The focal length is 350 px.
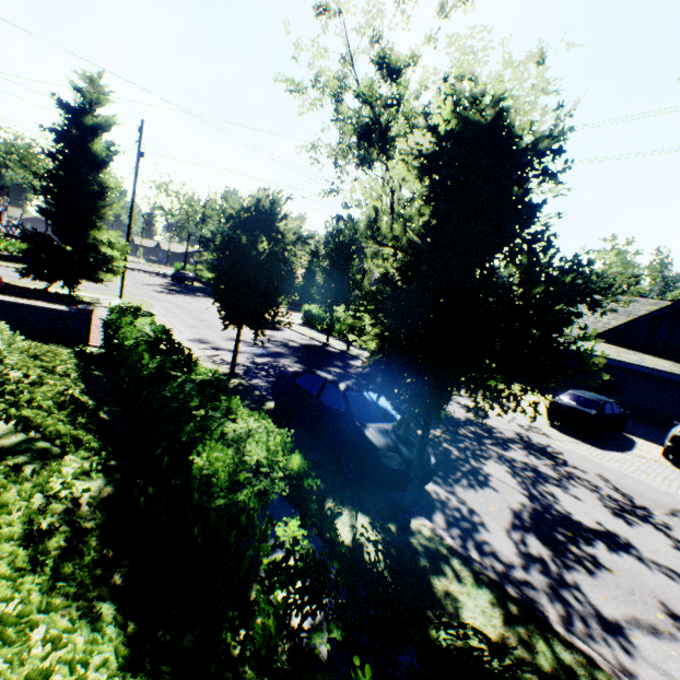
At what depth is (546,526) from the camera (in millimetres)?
7173

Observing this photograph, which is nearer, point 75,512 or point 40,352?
point 75,512

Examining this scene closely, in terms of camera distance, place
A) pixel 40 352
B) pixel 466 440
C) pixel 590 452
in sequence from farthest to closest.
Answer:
pixel 590 452, pixel 466 440, pixel 40 352

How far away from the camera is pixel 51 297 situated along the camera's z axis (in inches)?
725

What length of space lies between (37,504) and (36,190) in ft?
70.6

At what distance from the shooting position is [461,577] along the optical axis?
5160 mm

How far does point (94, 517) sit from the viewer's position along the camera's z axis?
4.17m

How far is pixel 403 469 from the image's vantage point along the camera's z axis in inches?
266

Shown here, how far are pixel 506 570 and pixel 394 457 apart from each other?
2.48 meters

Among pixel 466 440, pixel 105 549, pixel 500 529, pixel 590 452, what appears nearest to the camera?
pixel 105 549

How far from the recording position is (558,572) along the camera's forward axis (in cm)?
588

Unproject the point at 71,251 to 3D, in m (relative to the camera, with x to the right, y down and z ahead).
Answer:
(-15.33, -5.03, 20.12)

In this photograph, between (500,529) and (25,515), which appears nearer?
(25,515)

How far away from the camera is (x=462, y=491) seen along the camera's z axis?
7903 millimetres

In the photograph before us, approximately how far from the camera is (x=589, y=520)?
775cm

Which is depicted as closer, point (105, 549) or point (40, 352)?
point (105, 549)

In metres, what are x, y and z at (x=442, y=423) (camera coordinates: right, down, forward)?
(3.59, 2.94, 12.26)

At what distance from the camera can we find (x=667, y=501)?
963cm

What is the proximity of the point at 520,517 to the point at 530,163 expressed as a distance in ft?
22.2

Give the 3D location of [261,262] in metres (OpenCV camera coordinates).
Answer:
(-2.29, -2.26, 10.30)

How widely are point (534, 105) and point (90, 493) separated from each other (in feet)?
26.3

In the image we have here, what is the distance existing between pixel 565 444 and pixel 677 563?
6.21 m

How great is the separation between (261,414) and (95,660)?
2.86 m
